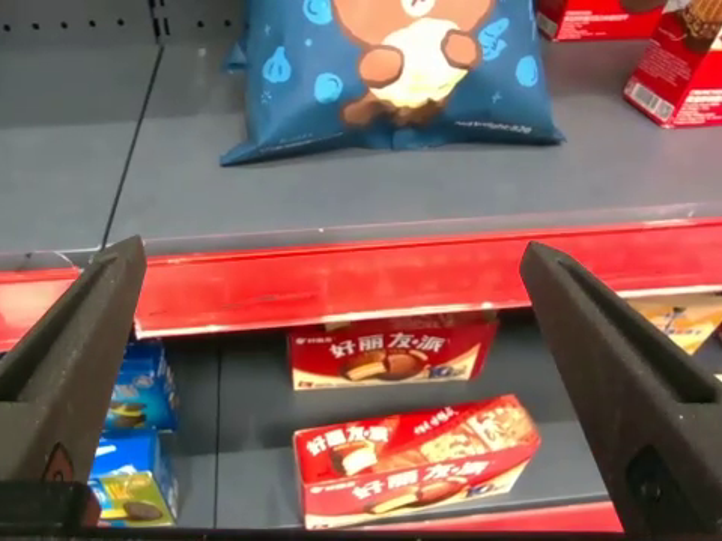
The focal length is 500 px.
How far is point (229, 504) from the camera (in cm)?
57.1
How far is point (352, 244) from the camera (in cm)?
25.1
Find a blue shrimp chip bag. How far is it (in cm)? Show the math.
Pixel: (382, 74)
Edges: (246, 83), (540, 63)
Apparent size = sqrt((540 - 246)**2 + (83 - 63)**2) = 295 px
Actual size ~ 17.0 cm
Distance from the camera = focal length * actual size / apparent size = 500 * 17.0 / 295 = 28.8 cm
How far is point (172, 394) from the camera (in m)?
0.615
